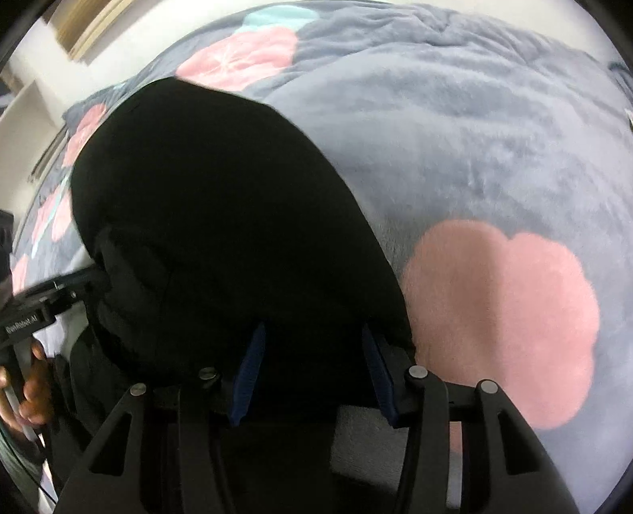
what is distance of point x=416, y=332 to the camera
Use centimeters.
about 10.8 centimeters
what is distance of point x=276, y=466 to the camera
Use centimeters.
about 8.6 centimeters
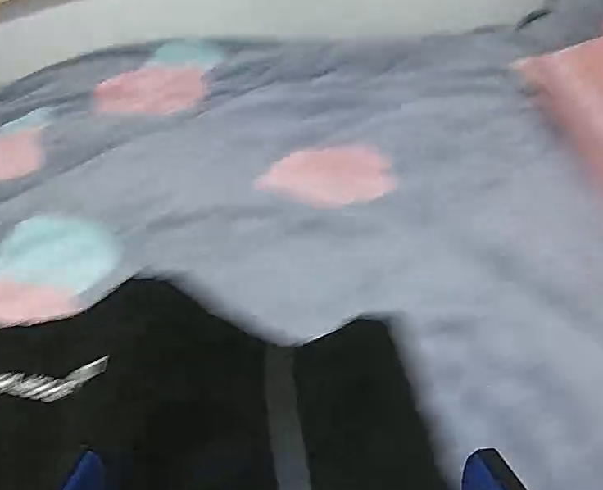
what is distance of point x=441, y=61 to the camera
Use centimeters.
about 79.7 centimeters
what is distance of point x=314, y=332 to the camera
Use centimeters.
about 36.5 centimeters
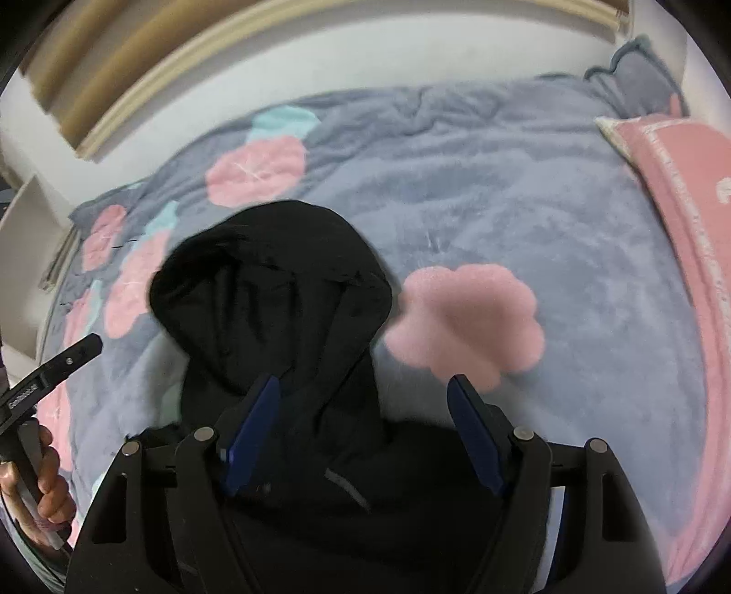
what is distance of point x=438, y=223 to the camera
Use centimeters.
about 30.4 centimeters
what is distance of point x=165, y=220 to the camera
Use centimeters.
about 44.6 centimeters
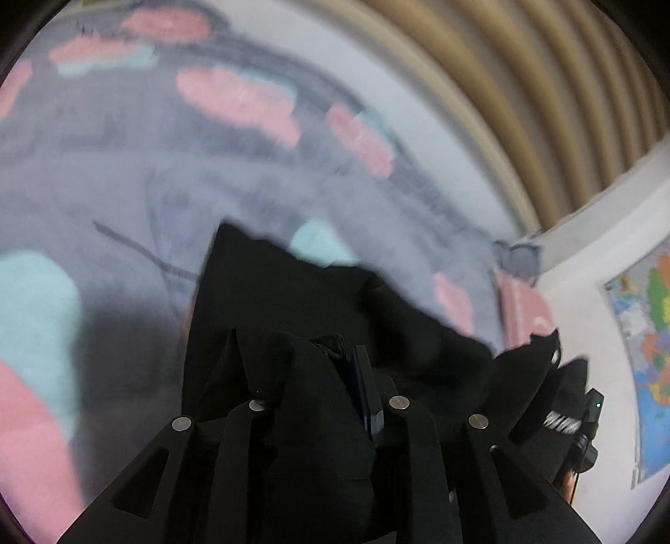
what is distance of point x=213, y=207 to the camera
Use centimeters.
about 20.5 centimeters
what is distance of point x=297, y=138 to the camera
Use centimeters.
about 35.9 centimeters
